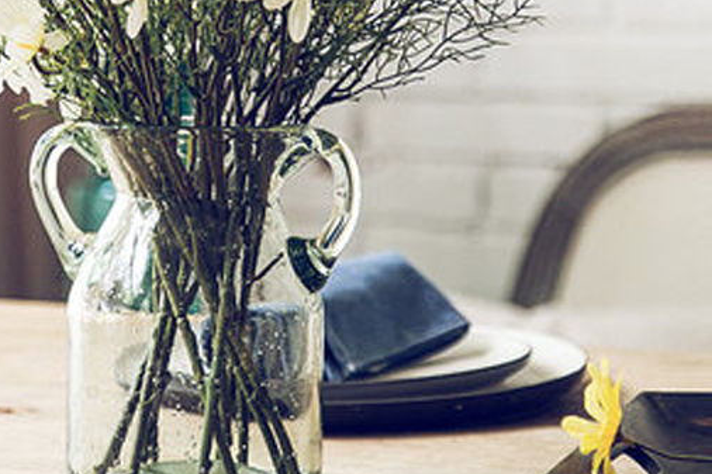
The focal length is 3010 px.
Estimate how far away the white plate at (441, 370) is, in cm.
186.4
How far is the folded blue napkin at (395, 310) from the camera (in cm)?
190.4
